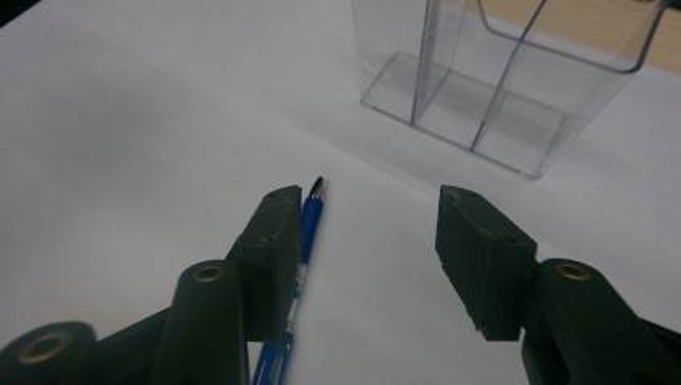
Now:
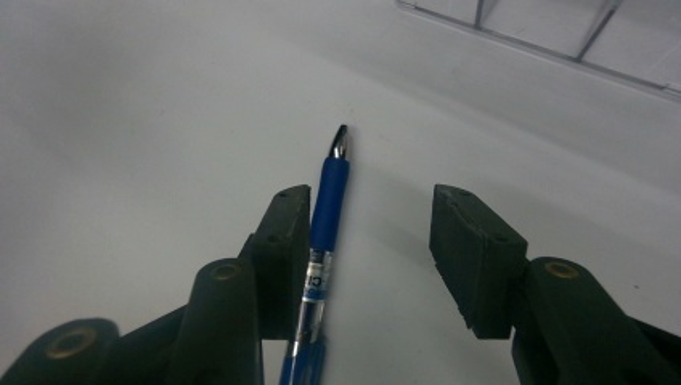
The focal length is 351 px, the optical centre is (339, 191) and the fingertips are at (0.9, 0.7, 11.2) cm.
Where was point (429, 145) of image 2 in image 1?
[380, 196]
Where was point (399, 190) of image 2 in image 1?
[357, 225]
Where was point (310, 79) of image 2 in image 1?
[297, 143]
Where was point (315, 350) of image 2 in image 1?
[287, 342]
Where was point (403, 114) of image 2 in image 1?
[362, 174]
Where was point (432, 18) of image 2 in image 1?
[383, 115]
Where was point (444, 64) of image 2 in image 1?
[390, 145]
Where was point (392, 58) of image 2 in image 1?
[356, 137]
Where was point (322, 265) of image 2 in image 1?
[299, 271]
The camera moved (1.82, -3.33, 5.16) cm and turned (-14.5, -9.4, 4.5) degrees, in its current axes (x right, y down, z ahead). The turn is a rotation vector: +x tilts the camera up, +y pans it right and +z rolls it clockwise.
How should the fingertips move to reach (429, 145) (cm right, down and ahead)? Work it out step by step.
In image 1: (380, 196)
Lens distortion: small
Corrected for the turn = (380, 196) rotated by (14.5, 9.4, -4.5) degrees = (439, 98)
Shift in y = 98 - 145 = -47 px
Pixels from centre = 98 - 191 = -93 px
Depth = (focal length · move down - pixels from centre · move ahead) / shift = (351 · (-3.33) - (-93) · 5.16) / (-47) = (-1168.83 - (-479.88)) / (-47) = -688.95 / (-47) = 14.7 cm
Right of the camera = (x - centre x) · depth / focal length = (429 - 339) · 14.7 / 351 = 3.8 cm
Down from the camera = (y - centre y) · depth / focal length = (145 - 191) · 14.7 / 351 = -1.9 cm
Offset = (right, down, depth) - fingertips = (3.8, -1.9, 14.7) - (0.9, 0.7, 11.2) = (2.9, -2.6, 3.5) cm
Is that point where the fingertips would close? no
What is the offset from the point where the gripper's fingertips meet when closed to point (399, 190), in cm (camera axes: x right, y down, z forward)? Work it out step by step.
In image 1: (357, 225)
Lens distortion: small
Corrected for the turn = (357, 225) rotated by (14.5, 9.4, -4.5) degrees = (416, 131)
Shift in y = 131 - 190 = -59 px
Pixels from centre = 131 - 191 = -60 px
Depth = (focal length · move down - pixels from centre · move ahead) / shift = (351 · (-3.33) - (-60) · 5.16) / (-59) = (-1168.83 - (-309.6)) / (-59) = -859.23 / (-59) = 14.6 cm
Right of the camera = (x - centre x) · depth / focal length = (399 - 339) · 14.6 / 351 = 2.5 cm
Down from the camera = (y - centre y) · depth / focal length = (190 - 191) · 14.6 / 351 = 0.0 cm
Offset = (right, down, depth) - fingertips = (2.5, 0.0, 14.6) - (0.9, 0.7, 11.2) = (1.6, -0.7, 3.4) cm
Is that point where the fingertips would close? no
